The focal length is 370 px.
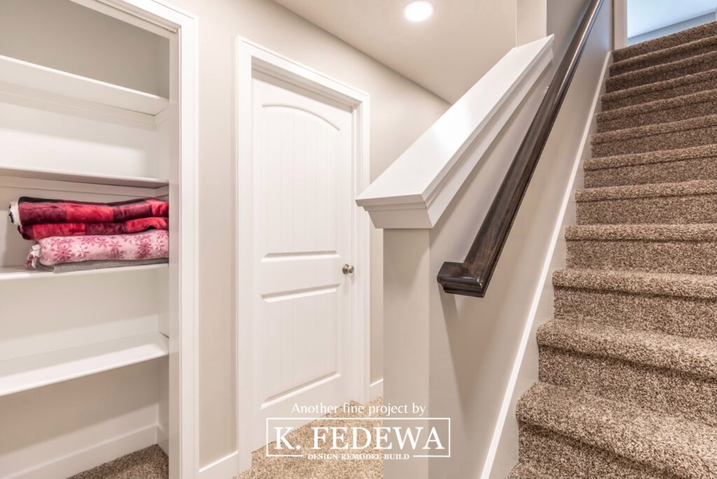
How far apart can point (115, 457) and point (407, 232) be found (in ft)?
6.32

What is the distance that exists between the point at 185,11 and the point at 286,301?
1.44 meters

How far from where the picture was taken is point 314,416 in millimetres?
2203

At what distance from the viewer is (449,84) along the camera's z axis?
9.33ft

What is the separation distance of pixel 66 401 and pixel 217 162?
1.28 meters

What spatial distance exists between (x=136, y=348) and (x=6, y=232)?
0.70m

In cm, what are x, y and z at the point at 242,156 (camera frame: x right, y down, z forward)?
(-55, -40, 176)

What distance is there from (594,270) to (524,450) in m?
0.72

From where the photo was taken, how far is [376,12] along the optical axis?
1944 mm

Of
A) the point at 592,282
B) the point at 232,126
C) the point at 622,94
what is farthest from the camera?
the point at 622,94

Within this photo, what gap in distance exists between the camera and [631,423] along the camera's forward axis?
0.95 metres

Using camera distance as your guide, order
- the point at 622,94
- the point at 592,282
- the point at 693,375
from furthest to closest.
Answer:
1. the point at 622,94
2. the point at 592,282
3. the point at 693,375

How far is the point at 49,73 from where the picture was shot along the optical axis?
4.56ft

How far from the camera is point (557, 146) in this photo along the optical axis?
155 centimetres

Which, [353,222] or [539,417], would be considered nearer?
[539,417]

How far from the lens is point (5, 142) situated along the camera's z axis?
1501 mm

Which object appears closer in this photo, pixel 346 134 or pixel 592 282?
pixel 592 282

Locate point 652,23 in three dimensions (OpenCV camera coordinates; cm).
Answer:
(369, -271, 463)

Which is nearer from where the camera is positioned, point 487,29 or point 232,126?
point 232,126

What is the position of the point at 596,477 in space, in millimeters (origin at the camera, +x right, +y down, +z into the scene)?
(614, 613, 951)

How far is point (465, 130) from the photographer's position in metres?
0.91

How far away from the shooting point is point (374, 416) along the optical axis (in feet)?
7.34

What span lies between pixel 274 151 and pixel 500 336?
4.87 feet
